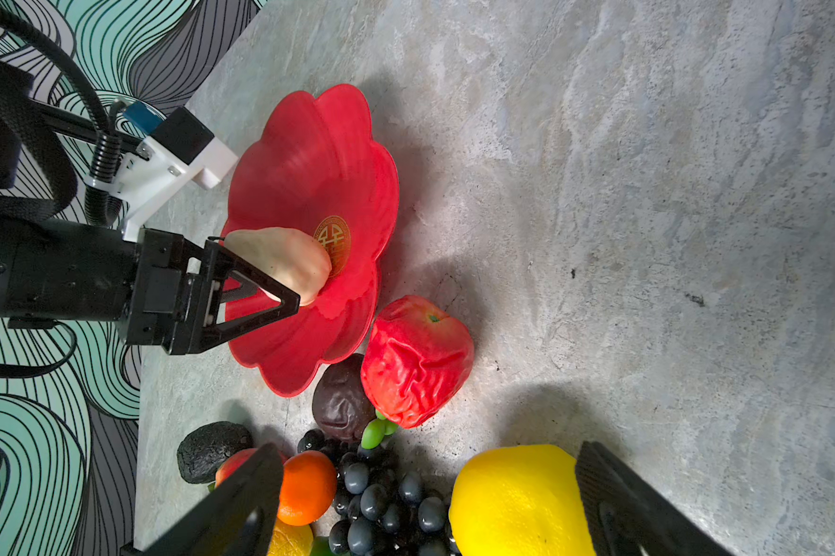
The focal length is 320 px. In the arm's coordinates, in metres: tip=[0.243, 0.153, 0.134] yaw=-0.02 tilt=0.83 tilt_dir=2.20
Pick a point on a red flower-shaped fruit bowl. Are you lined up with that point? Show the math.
Red flower-shaped fruit bowl: at (316, 183)
Going straight down, the gripper lands at: (539, 394)
Offset right in the image ≈ -0.220 m
Offset up in the image ≈ 0.187 m
Image right, in the arm's axes = (cos(yaw), sin(yaw)) = (cos(-0.02), sin(-0.02)) = (1.000, -0.020)
Image up, in the arm's axes = (-sin(yaw), cos(yaw)) = (0.020, 1.000)
Move = offset right × image right + offset up × image up = -0.220 × (1.000, -0.020) + 0.187 × (0.020, 1.000) = (-0.216, 0.191) m
Target = tip + move = (0.243, 0.153) + (-0.216, 0.191) = (0.027, 0.344) m
Distance to move = √((-0.216)² + 0.191²) = 0.288 m
Lined up (within 0.02 m)? 0.288 ≥ 0.02, so no
